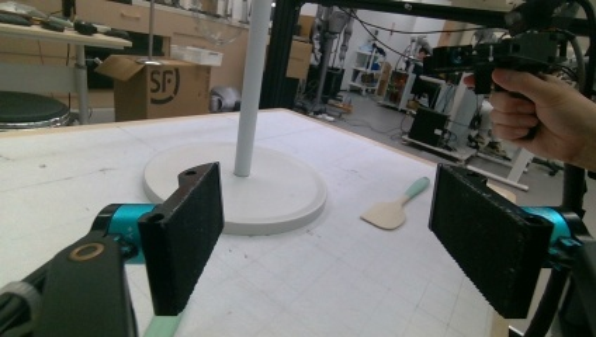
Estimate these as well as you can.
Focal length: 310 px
> Need depth of the surface at <255, 87> from the camera. I need it in inches. Number only.
12.6
> Tell me how much more distant the surface at <353, 54> is than the surface at <399, 261>. I need it in inches. Number only.
176.6
> Estimate depth: the surface at <376, 299>. I need it in inches. Number only.
9.3
> I'm trying to figure out if the surface at <118, 14> or the surface at <550, 122> is closer to the camera. Which?
surface at <550, 122>
> How far off is the surface at <172, 23> from whoever took this picture? I need it in inches. Number only.
99.8
